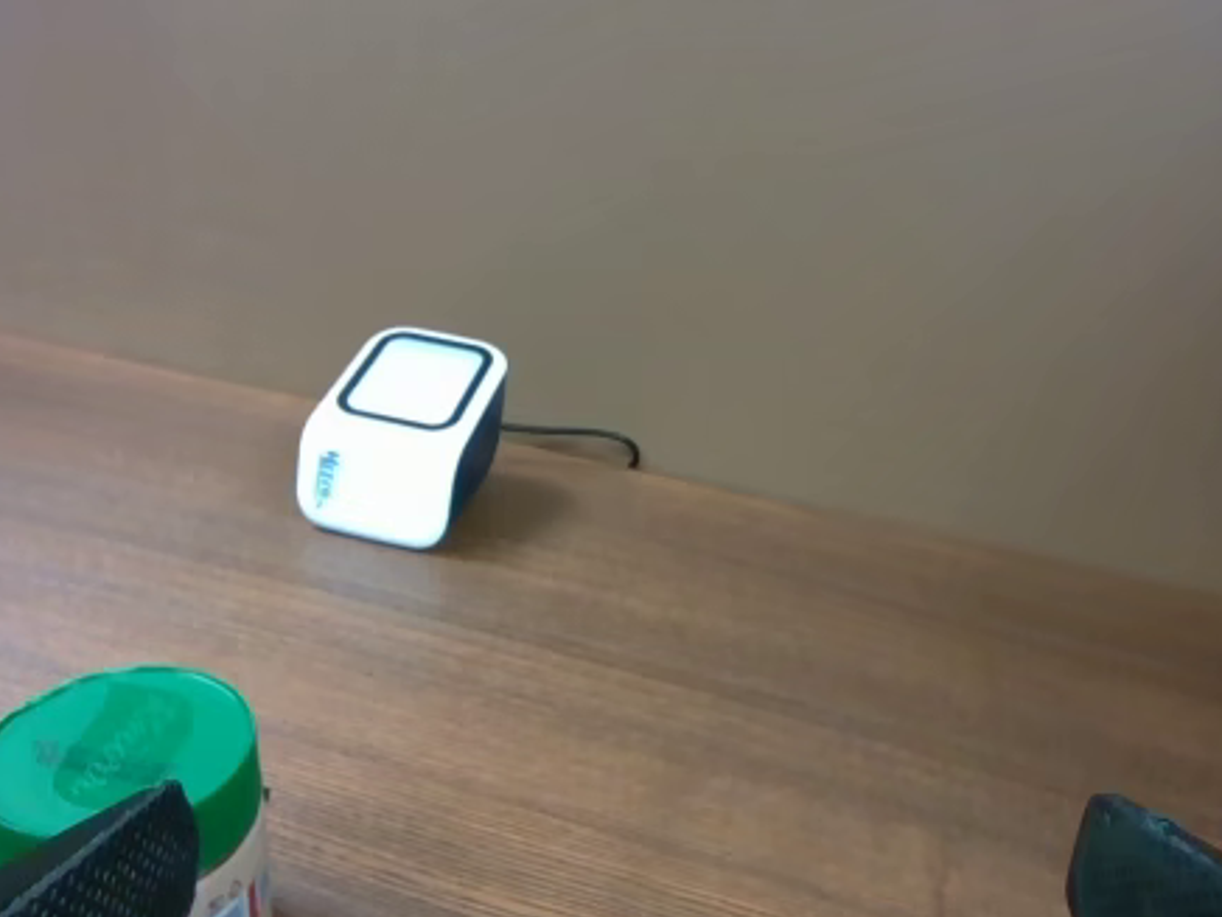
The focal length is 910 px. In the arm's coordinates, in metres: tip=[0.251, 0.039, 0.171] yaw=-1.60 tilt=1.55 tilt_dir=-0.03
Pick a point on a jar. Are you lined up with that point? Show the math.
Jar: at (133, 727)
Where the gripper would land if lowered vertically: below the picture
Error right in the picture ≈ -0.118 m
Error up in the picture ≈ 0.117 m
Picture right, in the arm's axes = (cos(yaw), sin(yaw)) = (cos(-1.60), sin(-1.60)) = (-0.029, -1.000)
Picture up, in the arm's axes = (-sin(yaw), cos(yaw)) = (1.000, -0.029)
Move = error right × picture right + error up × picture up = -0.118 × (-0.029, -1.000) + 0.117 × (1.000, -0.029) = (0.120, 0.115) m
Goal = tip + move = (0.251, 0.039) + (0.120, 0.115) = (0.371, 0.154) m
Length of the move = √(0.120² + 0.115²) = 0.166 m
Lined up (within 0.02 m)? 0.166 ≥ 0.02, so no
